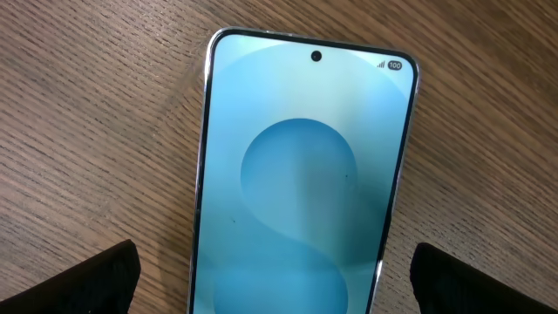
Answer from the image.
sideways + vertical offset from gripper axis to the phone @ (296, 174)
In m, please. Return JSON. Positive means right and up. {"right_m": 0.007, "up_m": 0.022}
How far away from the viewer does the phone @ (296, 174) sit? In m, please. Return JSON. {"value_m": 0.101}
